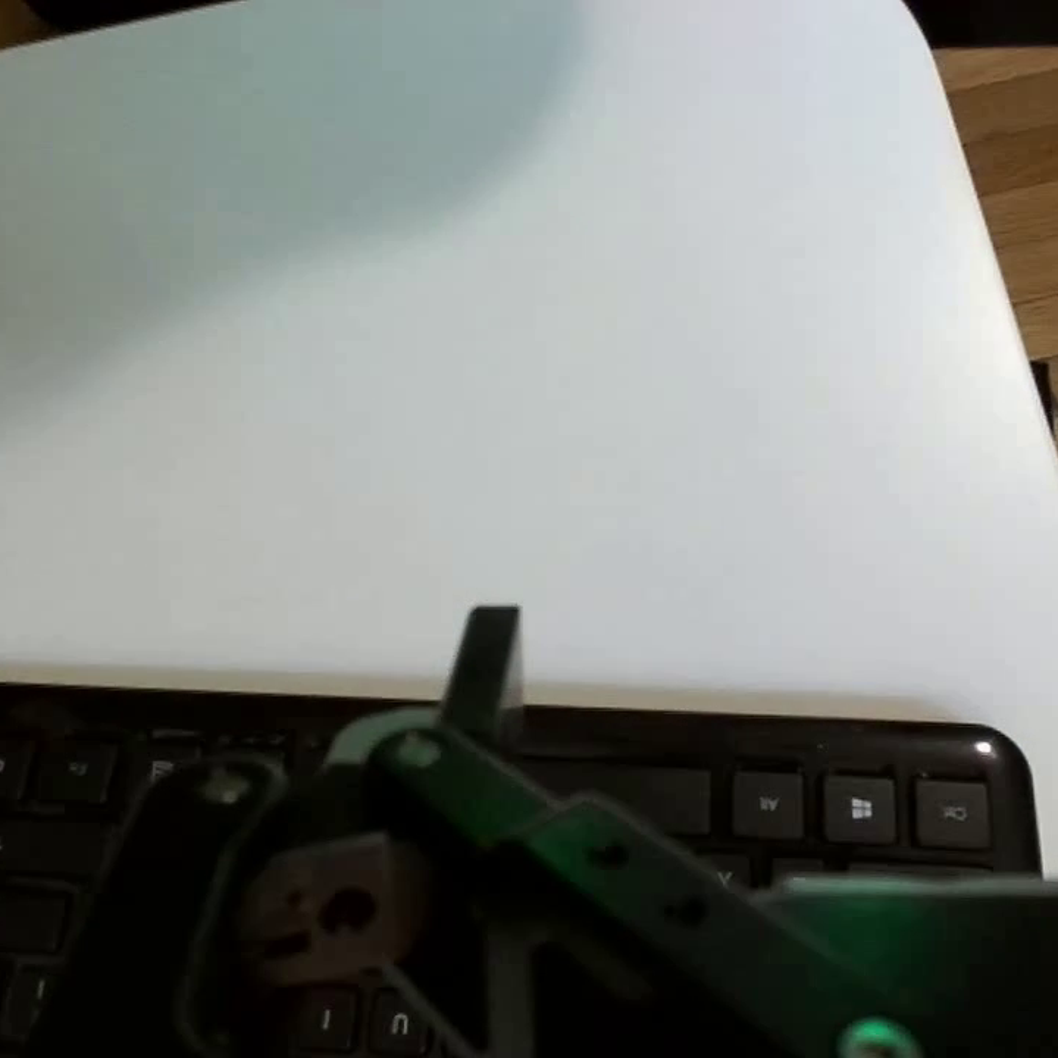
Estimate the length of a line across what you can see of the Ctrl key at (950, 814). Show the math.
Actual size ≈ 1.9 cm
Opposite edges: (914, 814), (989, 814)
Size in pixels = 989 − 914 = 75 px
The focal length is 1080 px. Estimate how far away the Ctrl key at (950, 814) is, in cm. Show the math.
Distance = focal length × actual size / size in pixels = 1080 × 1.9 / 75 = 27.4 cm
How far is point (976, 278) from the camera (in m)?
0.333
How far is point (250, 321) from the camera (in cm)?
34.6
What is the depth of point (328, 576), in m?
0.324
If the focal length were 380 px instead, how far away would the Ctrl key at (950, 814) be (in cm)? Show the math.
Distance = focal length × actual size / size in pixels = 380 × 1.9 / 75 = 9.6 cm
